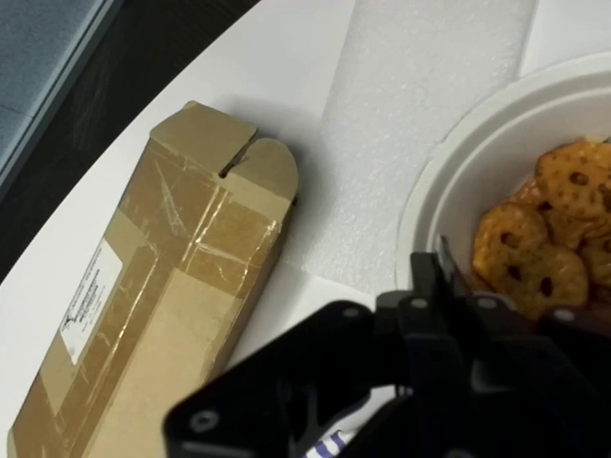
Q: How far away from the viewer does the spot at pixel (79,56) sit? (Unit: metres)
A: It's about 2.256 meters away.
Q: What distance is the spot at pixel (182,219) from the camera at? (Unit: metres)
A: Depth: 0.276 meters.
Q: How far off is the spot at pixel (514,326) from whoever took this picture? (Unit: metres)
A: The camera is 0.112 meters from the spot at pixel (514,326).
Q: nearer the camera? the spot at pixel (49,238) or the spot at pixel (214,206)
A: The spot at pixel (214,206) is closer.
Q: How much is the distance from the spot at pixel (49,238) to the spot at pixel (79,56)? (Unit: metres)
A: approx 2.094 meters
